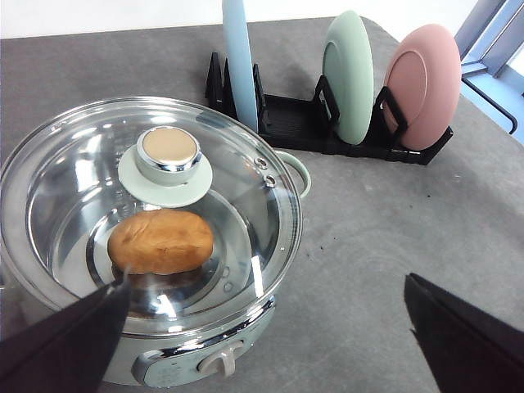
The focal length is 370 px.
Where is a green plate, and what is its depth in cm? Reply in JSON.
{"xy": [348, 61], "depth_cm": 50.5}
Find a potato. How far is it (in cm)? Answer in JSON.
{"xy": [164, 241], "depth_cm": 33.2}
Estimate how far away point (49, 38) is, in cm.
61.3
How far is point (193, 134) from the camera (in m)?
0.391
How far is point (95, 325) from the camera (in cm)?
8.8
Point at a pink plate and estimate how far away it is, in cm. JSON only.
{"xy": [422, 75], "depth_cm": 56.4}
